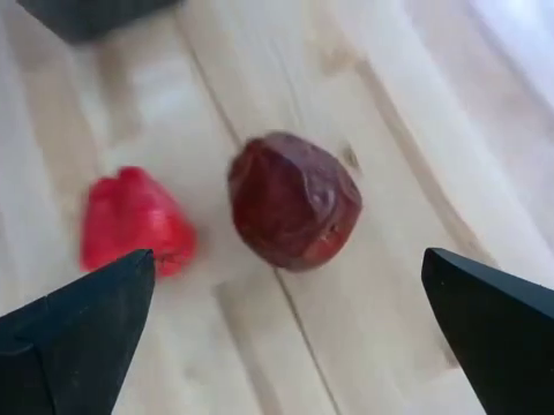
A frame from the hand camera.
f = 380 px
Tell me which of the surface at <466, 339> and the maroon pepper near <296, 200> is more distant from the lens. The maroon pepper near <296, 200> is deeper.
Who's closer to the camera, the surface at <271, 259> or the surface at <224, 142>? The surface at <271, 259> is nearer.
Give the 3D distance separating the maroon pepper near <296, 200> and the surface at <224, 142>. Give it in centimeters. They're about 10.9 centimetres apart.
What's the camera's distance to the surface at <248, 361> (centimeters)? 24.9 centimetres, roughly.
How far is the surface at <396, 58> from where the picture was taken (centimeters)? That's 29.2 centimetres.
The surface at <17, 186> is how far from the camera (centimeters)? The camera is 28.1 centimetres from the surface at <17, 186>.
